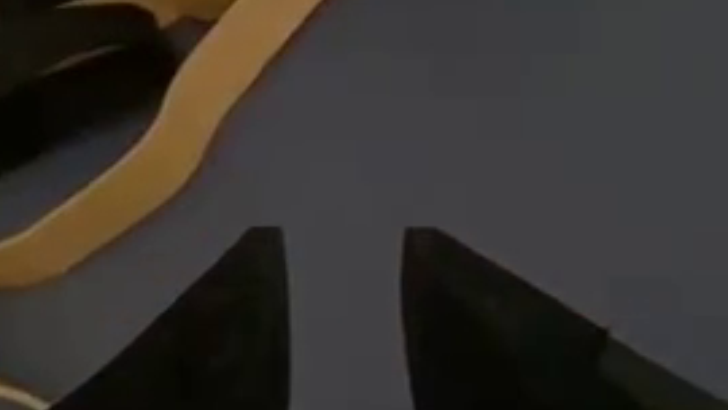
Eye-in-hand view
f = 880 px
Q: How far is pixel 667,362 from where the picture was taken?
a. 171 mm
b. 79 mm
c. 370 mm
A: a.
Q: I need the actual distance from pixel 373,31 to pixel 656,327, not the on-screen one.
a. 92 mm
b. 22 mm
c. 45 mm
A: a.
Q: What depth does the camera see pixel 225,330 at?
a. 76 mm
b. 38 mm
A: a.
Q: Determine whether pixel 656,327 is located at a distance greater than 90 mm from the camera.
a. Yes
b. No
A: a.
Q: Need depth of pixel 373,31 from the camera.
a. 213 mm
b. 340 mm
c. 134 mm
d. 84 mm
A: a.
